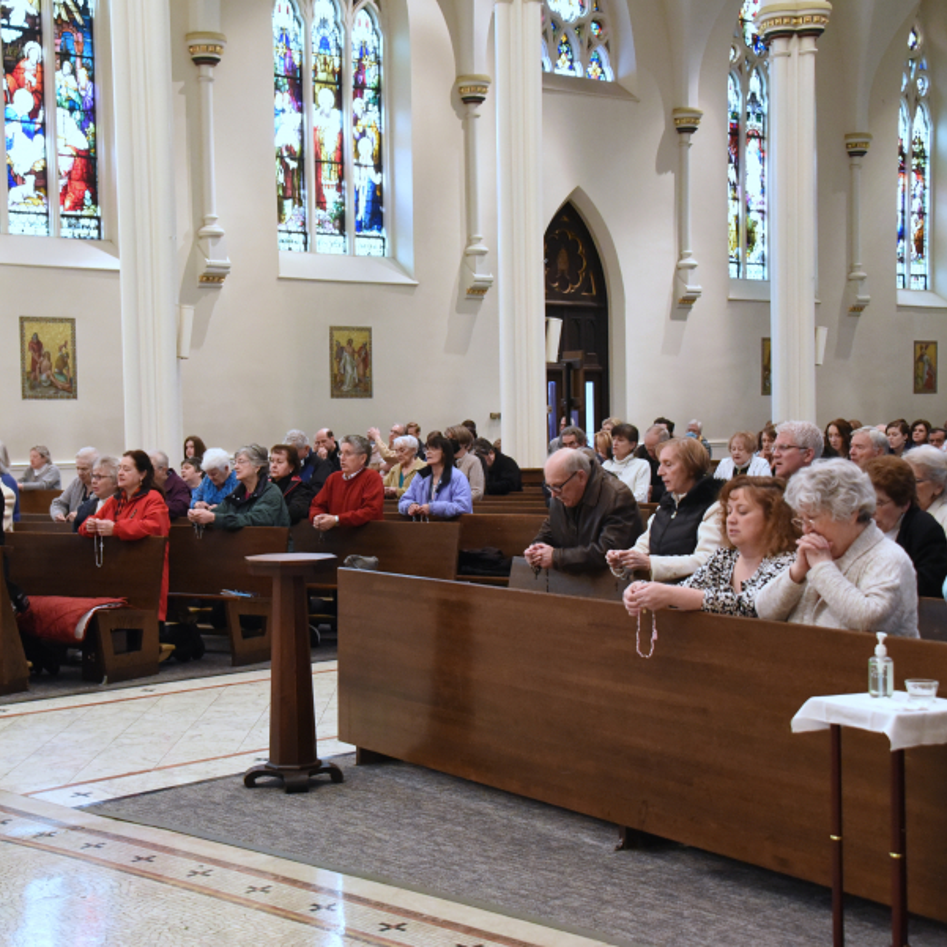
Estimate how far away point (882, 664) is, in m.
3.162
